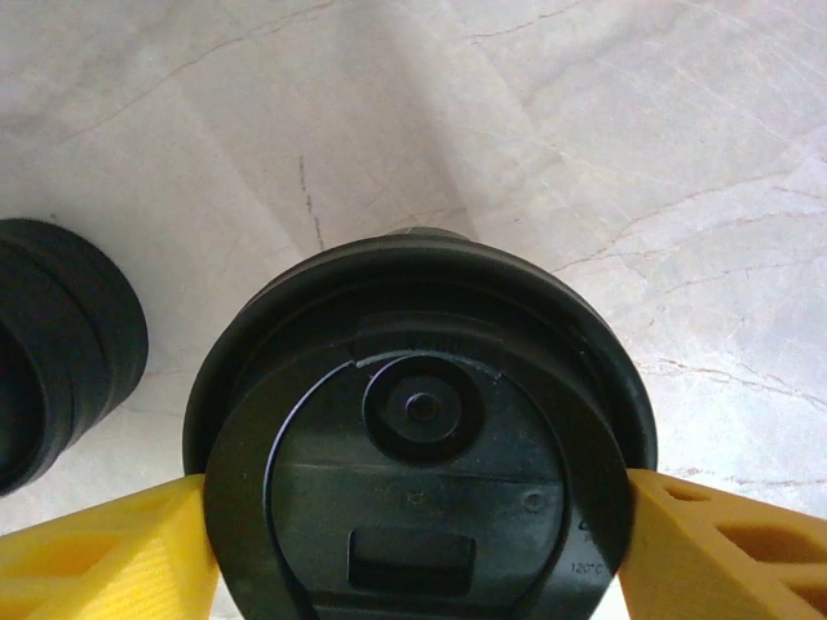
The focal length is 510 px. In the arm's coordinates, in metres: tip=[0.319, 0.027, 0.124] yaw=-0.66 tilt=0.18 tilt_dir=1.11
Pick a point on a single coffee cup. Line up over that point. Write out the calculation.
Single coffee cup: pixel (420, 407)
Spot straight below the gripper: (415, 503)
Error right in the image ≈ 0.002 m
Error up in the image ≈ 0.024 m
Image right, in the arm's axes = (cos(yaw), sin(yaw)) = (cos(-0.66), sin(-0.66)) = (0.790, -0.613)
Image up, in the arm's axes = (-sin(yaw), cos(yaw)) = (0.613, 0.790)
Move = error right × image right + error up × image up = 0.002 × (0.790, -0.613) + 0.024 × (0.613, 0.790) = (0.016, 0.018) m
Target = tip + move = (0.319, 0.027) + (0.016, 0.018) = (0.335, 0.045) m
Length of the move = √(0.016² + 0.018²) = 0.024 m
Lined up before moving (within 0.02 m)? 0.024 ≥ 0.02, so no
